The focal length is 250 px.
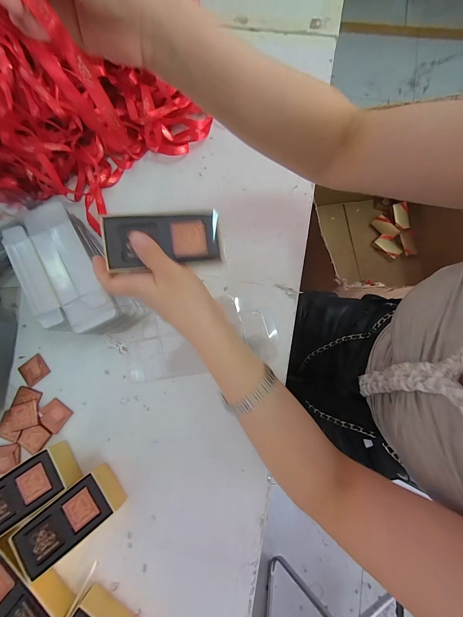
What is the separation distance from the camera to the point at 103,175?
0.406m

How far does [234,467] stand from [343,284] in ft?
1.659

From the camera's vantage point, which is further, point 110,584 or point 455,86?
point 455,86

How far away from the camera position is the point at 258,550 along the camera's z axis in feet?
0.939

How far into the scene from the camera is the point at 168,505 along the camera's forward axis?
302mm

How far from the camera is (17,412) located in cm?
33.2

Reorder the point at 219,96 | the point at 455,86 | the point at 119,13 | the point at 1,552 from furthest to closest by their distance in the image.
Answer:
1. the point at 455,86
2. the point at 1,552
3. the point at 219,96
4. the point at 119,13

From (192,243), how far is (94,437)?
0.932 ft

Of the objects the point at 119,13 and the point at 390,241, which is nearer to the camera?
the point at 119,13

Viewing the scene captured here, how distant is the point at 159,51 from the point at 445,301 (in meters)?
0.321

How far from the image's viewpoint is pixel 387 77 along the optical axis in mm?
1290

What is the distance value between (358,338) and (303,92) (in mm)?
360

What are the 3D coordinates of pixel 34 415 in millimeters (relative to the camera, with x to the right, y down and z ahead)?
(-262, 143, 332)

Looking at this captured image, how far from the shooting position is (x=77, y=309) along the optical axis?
32.1 centimetres

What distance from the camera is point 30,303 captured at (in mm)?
319

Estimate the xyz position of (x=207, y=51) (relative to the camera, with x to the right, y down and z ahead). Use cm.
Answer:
(-1.9, -20.9, 20.6)

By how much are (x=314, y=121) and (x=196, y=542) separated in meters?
0.489

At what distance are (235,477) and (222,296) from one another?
23.8 cm

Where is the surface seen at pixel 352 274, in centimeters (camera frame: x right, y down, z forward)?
(54.3, -15.3, 109.5)

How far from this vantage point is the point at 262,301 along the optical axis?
355 millimetres

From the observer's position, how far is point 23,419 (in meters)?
0.329

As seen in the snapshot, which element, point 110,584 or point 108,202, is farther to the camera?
point 108,202

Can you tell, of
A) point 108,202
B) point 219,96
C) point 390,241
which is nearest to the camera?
point 219,96
